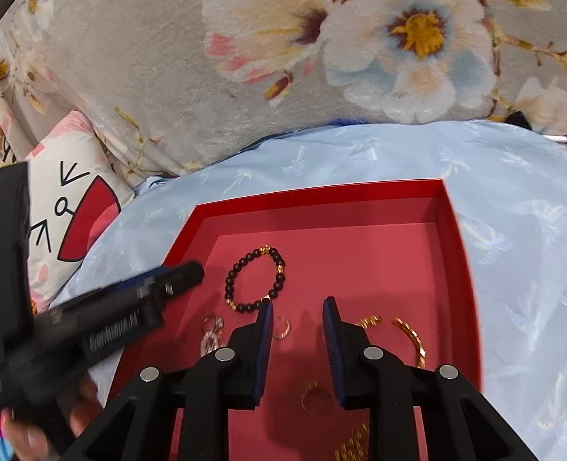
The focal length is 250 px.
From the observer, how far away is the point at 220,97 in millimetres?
330

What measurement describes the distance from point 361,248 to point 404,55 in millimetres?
236

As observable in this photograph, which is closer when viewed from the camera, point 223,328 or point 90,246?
point 223,328

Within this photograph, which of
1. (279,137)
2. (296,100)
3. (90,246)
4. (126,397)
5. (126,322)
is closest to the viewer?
(126,397)

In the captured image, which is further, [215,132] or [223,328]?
[215,132]

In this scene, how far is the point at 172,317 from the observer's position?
0.213 m

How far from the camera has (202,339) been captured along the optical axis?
19.6 centimetres

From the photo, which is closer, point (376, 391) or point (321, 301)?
point (376, 391)

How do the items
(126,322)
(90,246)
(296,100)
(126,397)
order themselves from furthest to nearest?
(90,246)
(296,100)
(126,322)
(126,397)

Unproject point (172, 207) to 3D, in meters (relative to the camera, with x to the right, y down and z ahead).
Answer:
(-0.173, -0.037, 0.366)

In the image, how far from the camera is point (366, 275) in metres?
0.190

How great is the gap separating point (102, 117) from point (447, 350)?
2.078 ft

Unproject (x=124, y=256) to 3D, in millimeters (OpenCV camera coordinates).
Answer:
(-261, 39, 349)

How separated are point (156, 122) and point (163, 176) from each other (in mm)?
143

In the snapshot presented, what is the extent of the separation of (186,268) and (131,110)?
1.241 ft

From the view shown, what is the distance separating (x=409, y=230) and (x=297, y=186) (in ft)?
0.412

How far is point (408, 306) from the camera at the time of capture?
6.25 inches

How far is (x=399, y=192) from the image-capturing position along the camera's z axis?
187mm

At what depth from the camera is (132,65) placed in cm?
27.5

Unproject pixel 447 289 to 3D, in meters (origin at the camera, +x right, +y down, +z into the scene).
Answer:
(0.121, 0.042, 0.153)

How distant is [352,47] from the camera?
0.754ft

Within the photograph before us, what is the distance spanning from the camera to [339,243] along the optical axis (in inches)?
8.66

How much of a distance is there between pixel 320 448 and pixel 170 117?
0.469 metres
